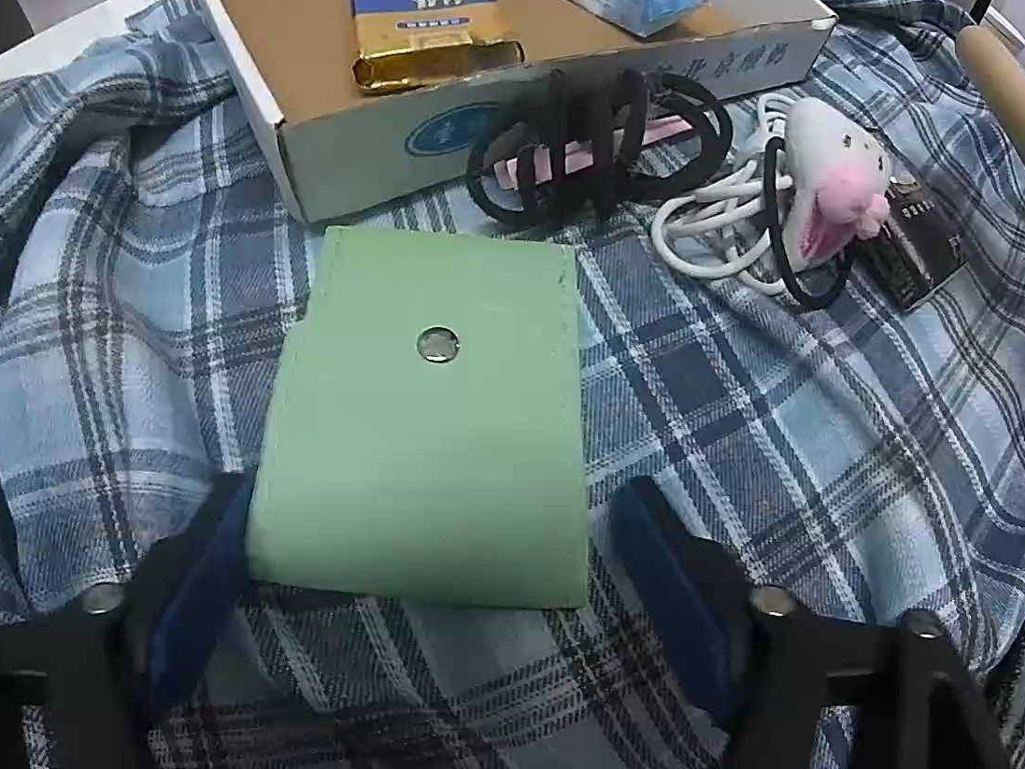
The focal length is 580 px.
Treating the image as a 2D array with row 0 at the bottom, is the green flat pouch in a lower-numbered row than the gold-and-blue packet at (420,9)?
yes
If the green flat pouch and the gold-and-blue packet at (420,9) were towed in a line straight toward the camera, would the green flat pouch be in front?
yes
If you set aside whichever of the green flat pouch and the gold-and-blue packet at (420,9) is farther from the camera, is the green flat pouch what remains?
yes
